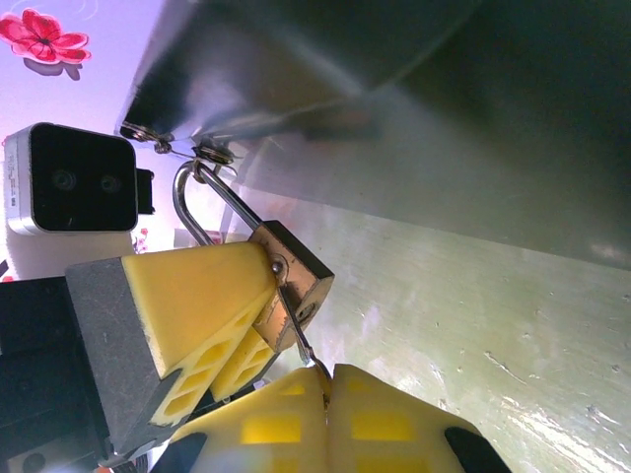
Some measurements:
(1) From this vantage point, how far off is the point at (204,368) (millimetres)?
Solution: roughly 107 mm
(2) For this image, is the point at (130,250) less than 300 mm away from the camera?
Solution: yes
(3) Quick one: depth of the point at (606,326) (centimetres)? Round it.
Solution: roughly 10 cm
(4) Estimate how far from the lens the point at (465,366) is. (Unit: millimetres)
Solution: roughly 139 mm
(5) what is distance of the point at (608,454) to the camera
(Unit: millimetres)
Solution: roughly 100 mm
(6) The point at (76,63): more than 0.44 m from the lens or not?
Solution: yes
